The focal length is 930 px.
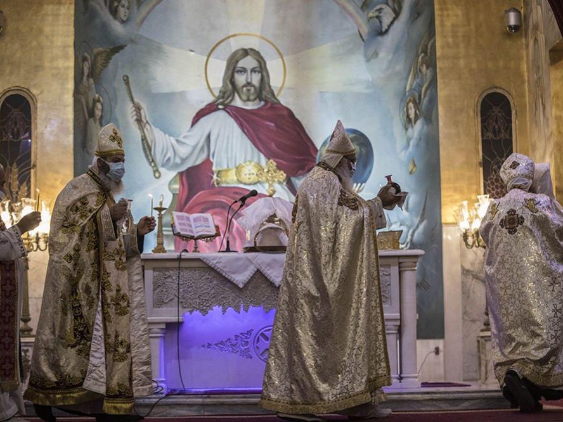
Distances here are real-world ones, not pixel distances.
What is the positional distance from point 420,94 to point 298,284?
5893 mm

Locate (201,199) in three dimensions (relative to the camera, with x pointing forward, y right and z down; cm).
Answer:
(1134, -98, -14)

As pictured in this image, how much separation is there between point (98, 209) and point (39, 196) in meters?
4.77

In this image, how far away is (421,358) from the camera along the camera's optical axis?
11.1 m

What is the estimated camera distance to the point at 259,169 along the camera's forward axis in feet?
37.6

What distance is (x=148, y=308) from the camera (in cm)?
817

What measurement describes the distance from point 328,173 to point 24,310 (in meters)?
5.22

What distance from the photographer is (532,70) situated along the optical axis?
11.5 meters

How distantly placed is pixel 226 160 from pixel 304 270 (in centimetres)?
534

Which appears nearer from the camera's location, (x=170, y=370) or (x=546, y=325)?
(x=546, y=325)

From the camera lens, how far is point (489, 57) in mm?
11749

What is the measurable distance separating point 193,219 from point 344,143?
2451 millimetres

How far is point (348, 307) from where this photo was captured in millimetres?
6284

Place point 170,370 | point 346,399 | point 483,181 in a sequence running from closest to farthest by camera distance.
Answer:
point 346,399, point 170,370, point 483,181

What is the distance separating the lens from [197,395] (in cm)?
765

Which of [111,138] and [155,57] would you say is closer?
[111,138]

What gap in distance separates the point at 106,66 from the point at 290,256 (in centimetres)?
594

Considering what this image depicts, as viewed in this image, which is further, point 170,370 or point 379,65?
point 379,65

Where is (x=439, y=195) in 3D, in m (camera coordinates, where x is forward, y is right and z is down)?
(11.40, 1.94, -0.19)

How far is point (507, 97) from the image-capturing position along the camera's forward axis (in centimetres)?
1169

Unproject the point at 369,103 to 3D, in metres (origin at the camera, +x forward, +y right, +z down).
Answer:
(11.66, 1.11, -1.35)

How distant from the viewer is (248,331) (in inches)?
335

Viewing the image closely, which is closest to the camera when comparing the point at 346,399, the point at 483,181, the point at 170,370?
the point at 346,399
